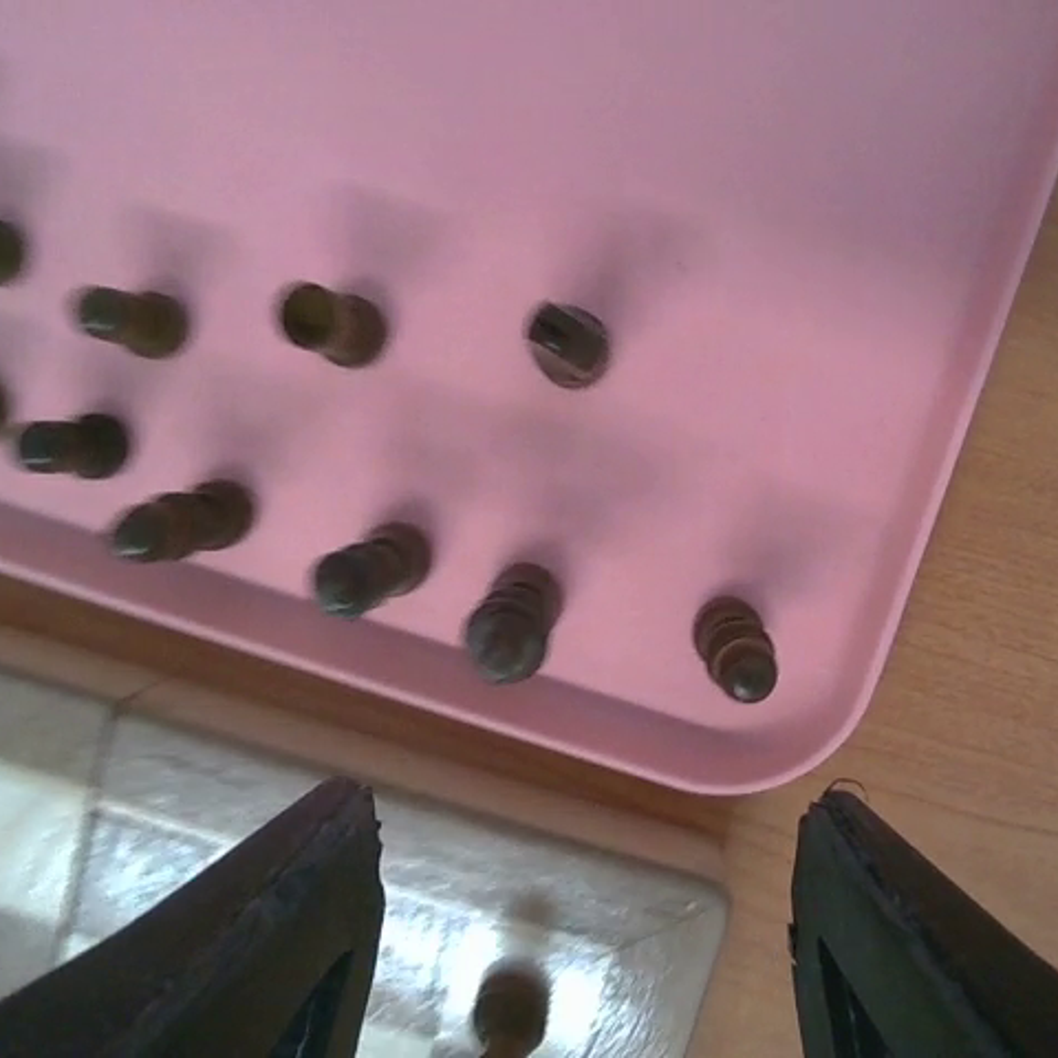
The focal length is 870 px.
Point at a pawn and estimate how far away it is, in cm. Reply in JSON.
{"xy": [170, 527], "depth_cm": 17.2}
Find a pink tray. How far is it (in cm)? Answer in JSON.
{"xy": [792, 192], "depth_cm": 19.2}
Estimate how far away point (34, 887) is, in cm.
19.4
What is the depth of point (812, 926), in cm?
8.9
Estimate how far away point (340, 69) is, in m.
0.194
